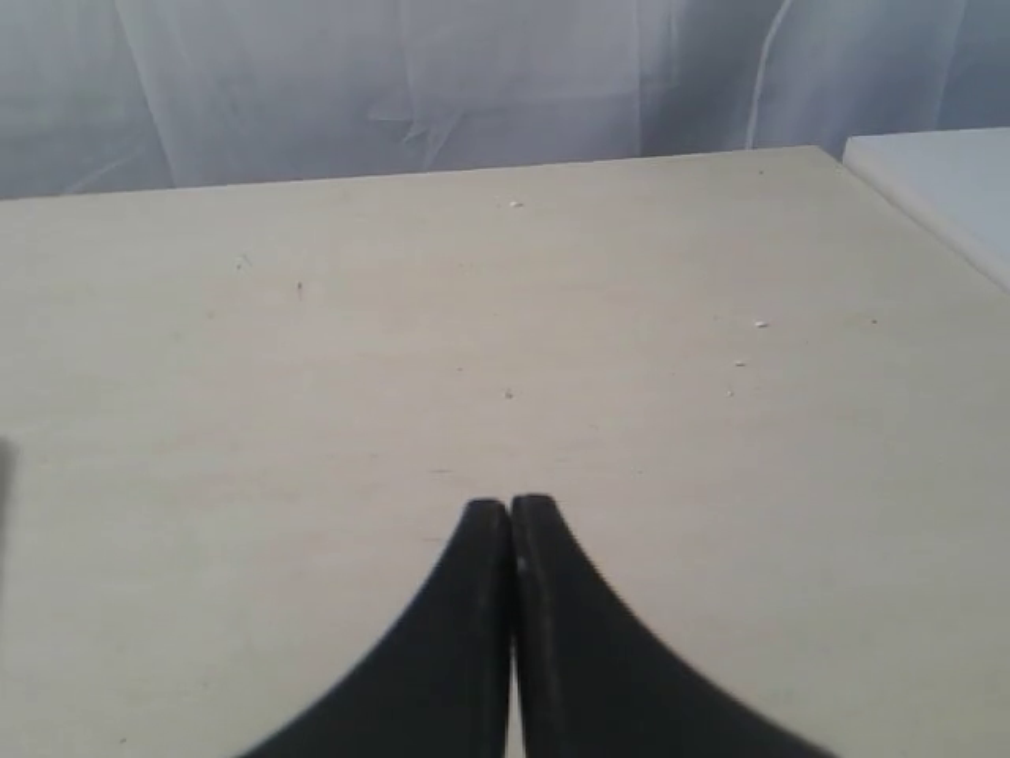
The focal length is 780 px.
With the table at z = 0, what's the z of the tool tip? roughly 16.7 cm
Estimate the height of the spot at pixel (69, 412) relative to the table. roughly 0.0 cm
